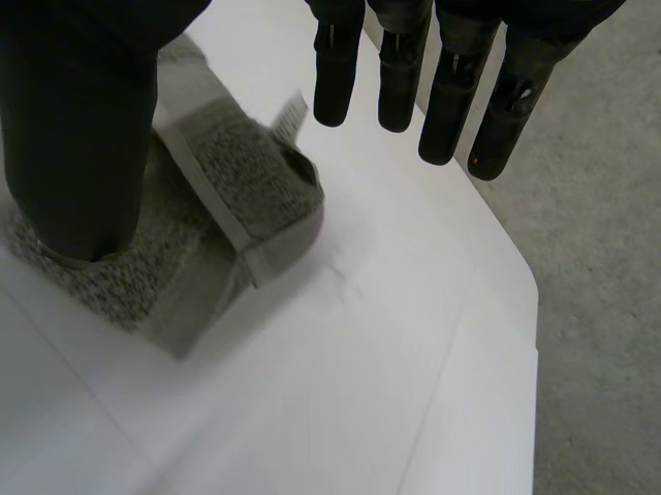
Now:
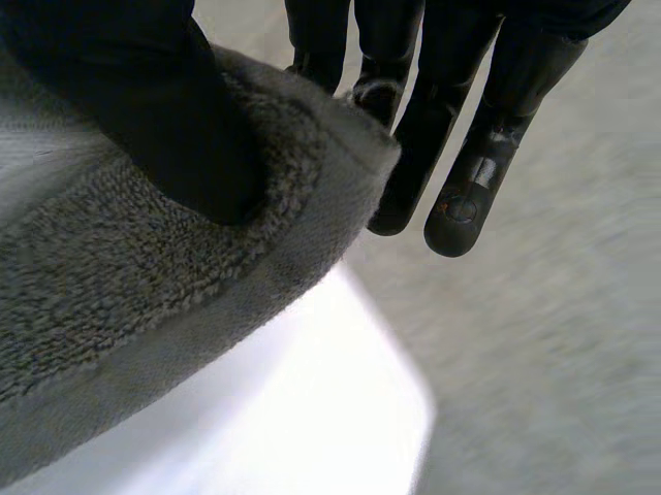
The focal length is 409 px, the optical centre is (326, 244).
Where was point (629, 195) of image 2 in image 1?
out of view
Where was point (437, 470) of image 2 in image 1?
[554, 335]
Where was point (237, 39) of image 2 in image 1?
out of view
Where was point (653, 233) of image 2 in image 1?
out of view
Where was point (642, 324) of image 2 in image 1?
out of view
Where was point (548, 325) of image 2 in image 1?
out of view
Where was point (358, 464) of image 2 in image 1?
[502, 313]
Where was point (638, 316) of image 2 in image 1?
out of view
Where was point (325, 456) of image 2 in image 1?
[474, 300]
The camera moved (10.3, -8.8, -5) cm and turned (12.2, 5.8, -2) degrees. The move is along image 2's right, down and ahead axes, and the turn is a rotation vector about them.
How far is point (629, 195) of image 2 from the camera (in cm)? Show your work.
In image 1: out of view, so can't triangulate
Depth by eye ≈ 49.0 cm
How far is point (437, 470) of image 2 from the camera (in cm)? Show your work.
In image 1: (554, 335)
Lens distortion: small
With the camera's turn undone = (554, 335) rotated by (-12.2, -5.8, 2) degrees = (512, 433)
Disparity in x = 512 - 437 = 75 px
Pixels from centre = 512 - 326 = 186 px
Depth = (focal length × move right - pixels from centre × move ahead) / disparity = (409 × 10.3 - 186 × (-5)) / 75 = (4212.7 - (-930)) / 75 = 5142.7 / 75 = 68.6 cm
